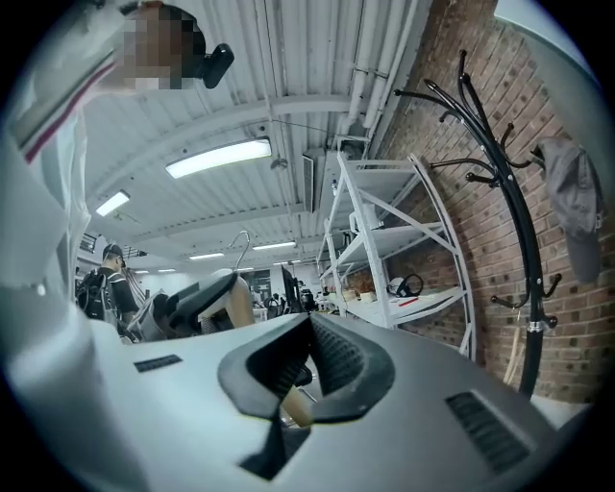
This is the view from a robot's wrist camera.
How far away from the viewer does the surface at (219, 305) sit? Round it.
About 18 cm.
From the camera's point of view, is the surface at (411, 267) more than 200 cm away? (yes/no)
No.
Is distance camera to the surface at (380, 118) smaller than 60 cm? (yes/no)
No.
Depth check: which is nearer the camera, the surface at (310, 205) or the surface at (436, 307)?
The surface at (436, 307).
